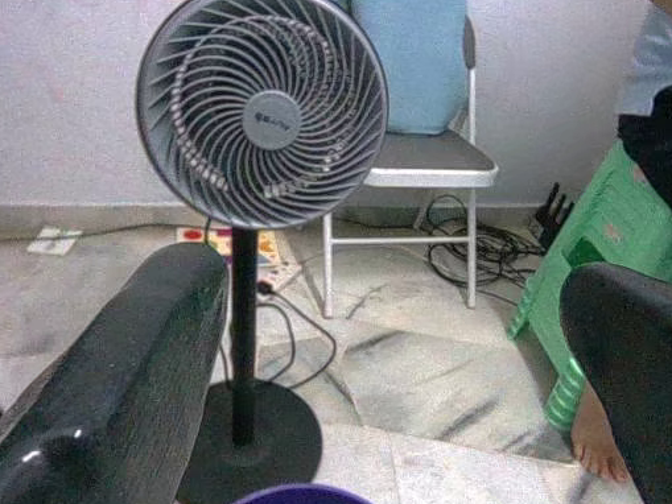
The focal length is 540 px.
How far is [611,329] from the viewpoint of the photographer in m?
0.09

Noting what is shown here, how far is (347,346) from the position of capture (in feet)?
4.00

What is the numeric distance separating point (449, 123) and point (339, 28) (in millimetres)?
879

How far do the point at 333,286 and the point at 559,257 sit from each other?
1.802ft

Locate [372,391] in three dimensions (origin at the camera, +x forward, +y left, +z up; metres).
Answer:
(1.127, -0.078, -0.292)

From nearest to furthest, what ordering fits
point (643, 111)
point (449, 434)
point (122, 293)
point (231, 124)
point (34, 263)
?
1. point (122, 293)
2. point (231, 124)
3. point (643, 111)
4. point (449, 434)
5. point (34, 263)

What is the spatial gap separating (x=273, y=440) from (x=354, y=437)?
0.15m

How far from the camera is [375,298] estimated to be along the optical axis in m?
1.37

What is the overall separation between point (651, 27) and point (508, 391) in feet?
2.53

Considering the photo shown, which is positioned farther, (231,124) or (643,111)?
(643,111)

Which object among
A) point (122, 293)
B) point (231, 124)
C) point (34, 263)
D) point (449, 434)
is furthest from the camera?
point (34, 263)

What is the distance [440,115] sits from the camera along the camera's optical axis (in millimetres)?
1332

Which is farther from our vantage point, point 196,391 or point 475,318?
point 475,318

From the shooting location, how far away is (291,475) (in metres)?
0.93

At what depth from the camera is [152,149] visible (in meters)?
0.55

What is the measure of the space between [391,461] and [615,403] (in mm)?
986

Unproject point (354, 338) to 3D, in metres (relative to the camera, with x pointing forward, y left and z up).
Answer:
(1.242, -0.043, -0.200)

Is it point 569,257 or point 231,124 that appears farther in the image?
point 569,257

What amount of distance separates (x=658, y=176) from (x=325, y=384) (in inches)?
29.02

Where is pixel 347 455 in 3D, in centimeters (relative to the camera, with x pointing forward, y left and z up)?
(99.7, -2.3, -37.7)

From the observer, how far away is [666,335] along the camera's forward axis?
0.233ft

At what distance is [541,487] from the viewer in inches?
39.32

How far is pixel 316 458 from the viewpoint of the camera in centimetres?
96.7
